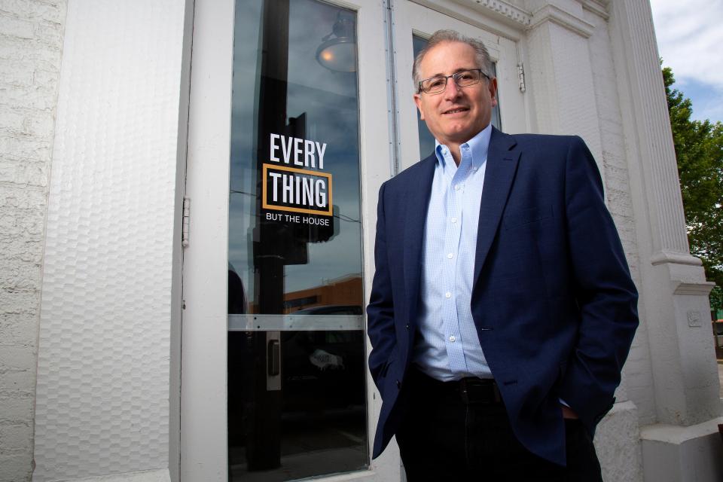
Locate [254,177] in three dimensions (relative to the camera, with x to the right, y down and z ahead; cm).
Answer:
(-57, -34, 252)

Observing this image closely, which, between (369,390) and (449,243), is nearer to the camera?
(449,243)

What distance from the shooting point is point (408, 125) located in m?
3.08

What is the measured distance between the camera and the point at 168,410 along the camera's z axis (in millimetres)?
1910

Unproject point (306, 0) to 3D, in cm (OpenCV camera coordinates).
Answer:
(-34, -150, 294)

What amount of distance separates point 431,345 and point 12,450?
5.11 feet

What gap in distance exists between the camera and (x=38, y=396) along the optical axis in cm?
174

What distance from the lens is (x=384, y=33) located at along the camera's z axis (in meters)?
3.14

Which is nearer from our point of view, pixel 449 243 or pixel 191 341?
pixel 449 243

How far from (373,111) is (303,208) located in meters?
0.83

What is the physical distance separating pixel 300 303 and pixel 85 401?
1.08 meters

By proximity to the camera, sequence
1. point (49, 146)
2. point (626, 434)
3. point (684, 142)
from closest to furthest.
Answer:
point (49, 146), point (626, 434), point (684, 142)

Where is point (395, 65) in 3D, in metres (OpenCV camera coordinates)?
(0.22, -1.15, 3.12)

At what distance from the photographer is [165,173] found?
2070mm

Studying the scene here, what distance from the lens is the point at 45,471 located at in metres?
1.72

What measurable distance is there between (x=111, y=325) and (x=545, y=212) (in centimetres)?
166

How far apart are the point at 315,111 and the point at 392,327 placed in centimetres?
159

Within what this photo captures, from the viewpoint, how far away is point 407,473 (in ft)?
5.31

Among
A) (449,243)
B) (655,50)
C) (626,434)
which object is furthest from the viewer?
(655,50)

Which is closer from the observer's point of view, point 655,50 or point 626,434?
point 626,434

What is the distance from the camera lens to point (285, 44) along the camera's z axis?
2.82m

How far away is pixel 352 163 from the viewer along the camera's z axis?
2.87 metres

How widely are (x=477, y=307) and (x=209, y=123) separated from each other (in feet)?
5.63
